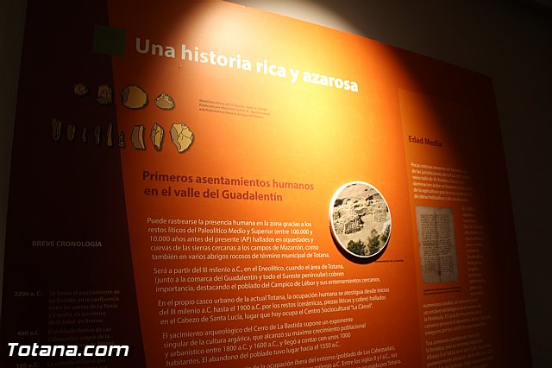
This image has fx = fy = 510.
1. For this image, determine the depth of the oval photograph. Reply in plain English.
From the lens, the oval photograph is about 1.32 meters away.
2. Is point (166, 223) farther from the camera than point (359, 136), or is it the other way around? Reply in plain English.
For point (166, 223) versus point (359, 136), the deeper object is point (359, 136).
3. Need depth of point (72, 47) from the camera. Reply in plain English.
The range from the camera to point (72, 47) is 1.10 meters.
